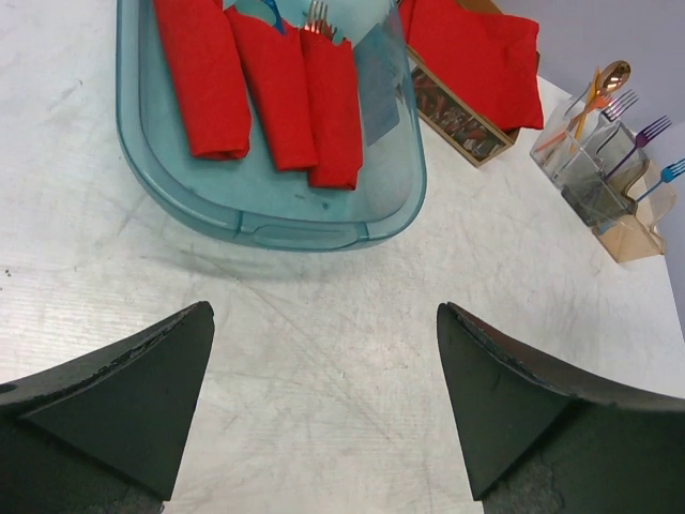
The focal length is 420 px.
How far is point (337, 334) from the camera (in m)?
0.384
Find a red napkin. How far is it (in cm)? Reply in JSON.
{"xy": [196, 34], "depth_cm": 35.9}
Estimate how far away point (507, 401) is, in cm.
8.8
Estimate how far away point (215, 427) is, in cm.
31.2
